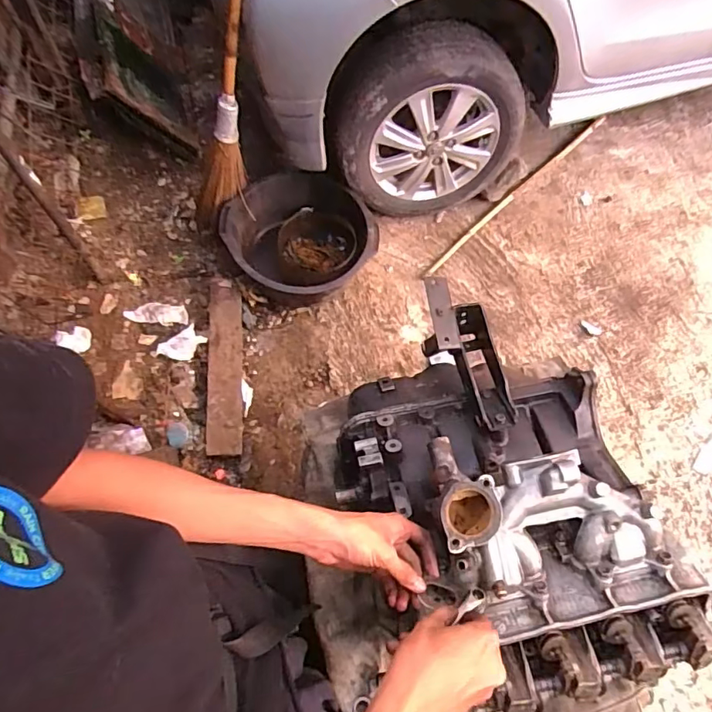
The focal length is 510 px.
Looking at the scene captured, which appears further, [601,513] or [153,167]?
[153,167]

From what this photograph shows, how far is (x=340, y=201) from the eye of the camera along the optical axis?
163.8 centimetres

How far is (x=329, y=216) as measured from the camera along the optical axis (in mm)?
1645

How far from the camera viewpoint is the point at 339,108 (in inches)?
53.49

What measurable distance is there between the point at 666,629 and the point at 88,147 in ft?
6.239

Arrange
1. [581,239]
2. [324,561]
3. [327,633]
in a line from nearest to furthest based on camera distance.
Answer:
[324,561], [327,633], [581,239]

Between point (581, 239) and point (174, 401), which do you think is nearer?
point (174, 401)

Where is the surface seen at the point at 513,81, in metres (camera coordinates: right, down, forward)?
(0.432, -0.744, 1.383)

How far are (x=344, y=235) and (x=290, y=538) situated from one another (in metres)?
1.283

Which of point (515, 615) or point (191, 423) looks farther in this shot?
point (191, 423)

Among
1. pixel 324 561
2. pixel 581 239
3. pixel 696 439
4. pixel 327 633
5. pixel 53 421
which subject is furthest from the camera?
pixel 581 239

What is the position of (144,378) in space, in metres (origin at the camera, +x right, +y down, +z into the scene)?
(-0.587, 0.066, 1.451)

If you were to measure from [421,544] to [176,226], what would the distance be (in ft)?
4.815

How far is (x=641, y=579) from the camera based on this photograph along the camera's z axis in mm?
535

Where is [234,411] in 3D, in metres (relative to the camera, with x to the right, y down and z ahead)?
(-0.342, 0.161, 1.461)

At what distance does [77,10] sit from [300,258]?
1063mm

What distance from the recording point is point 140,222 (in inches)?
66.34

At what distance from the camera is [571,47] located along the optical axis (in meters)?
1.299

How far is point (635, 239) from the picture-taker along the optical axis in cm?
166.1

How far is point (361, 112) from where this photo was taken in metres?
1.362

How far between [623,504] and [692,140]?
180.3 centimetres

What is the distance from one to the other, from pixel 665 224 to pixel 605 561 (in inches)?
59.93

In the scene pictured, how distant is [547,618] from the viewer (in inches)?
20.17
